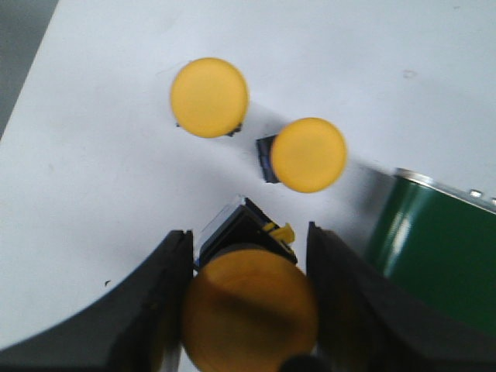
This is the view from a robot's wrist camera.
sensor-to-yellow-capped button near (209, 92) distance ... 0.18 meters.
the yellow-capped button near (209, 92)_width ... 0.04 meters.
